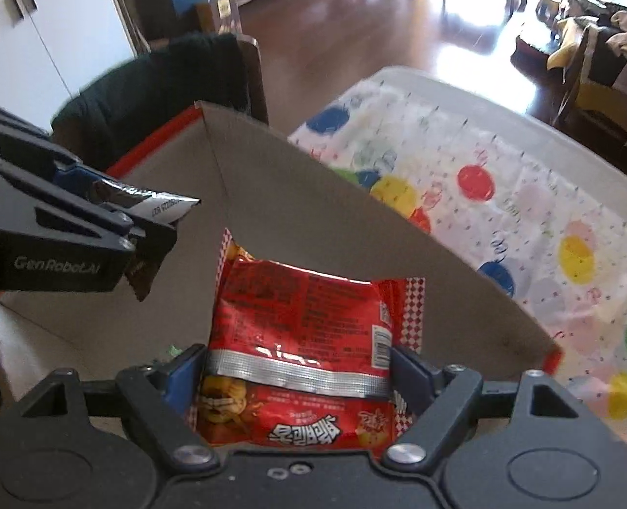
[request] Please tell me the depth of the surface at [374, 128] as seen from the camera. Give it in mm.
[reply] 371
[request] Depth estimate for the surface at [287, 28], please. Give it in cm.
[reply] 200.8
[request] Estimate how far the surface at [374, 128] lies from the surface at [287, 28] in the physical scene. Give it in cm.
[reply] 211.6
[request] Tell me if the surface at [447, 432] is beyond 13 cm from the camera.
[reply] no
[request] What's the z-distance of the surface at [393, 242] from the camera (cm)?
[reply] 20.1
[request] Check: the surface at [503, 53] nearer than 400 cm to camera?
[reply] yes
